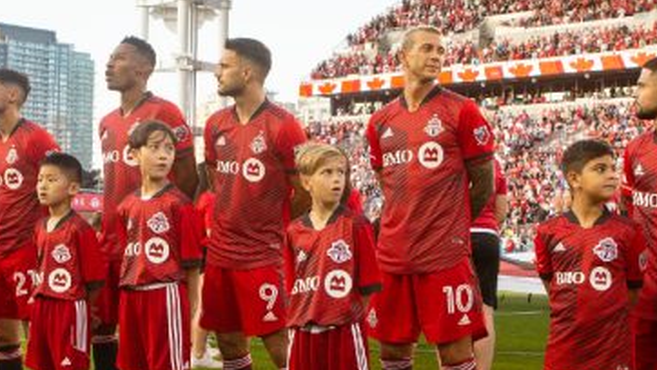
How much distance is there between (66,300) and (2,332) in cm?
126

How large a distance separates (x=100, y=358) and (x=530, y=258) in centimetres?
1483

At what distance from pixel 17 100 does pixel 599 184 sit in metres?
3.90

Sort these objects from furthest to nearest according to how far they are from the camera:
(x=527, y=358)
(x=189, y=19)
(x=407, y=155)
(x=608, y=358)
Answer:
(x=189, y=19)
(x=527, y=358)
(x=407, y=155)
(x=608, y=358)

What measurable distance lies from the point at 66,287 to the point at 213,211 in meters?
0.96

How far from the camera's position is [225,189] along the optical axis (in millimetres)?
6275

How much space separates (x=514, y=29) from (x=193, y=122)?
12530mm

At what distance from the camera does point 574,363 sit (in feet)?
16.0

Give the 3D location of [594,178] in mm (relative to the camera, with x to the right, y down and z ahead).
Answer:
(1172, -29, 4952)

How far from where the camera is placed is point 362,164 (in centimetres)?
4134

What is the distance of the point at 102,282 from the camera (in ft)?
19.6

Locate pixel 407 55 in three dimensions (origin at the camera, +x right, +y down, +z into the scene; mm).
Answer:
(406, -673, 5721)

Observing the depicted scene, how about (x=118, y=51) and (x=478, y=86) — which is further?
(x=478, y=86)

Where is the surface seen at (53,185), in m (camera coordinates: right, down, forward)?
(-1.51, 0.01, 5.95)

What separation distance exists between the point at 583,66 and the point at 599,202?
33.9 metres

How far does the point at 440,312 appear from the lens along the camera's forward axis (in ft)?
18.1

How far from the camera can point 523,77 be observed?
39367 millimetres

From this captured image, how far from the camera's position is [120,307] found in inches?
228

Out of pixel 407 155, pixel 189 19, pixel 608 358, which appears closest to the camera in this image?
pixel 608 358

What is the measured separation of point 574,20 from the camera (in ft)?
132

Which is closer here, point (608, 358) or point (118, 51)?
point (608, 358)

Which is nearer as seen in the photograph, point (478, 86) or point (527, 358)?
point (527, 358)

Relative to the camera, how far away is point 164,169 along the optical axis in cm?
583
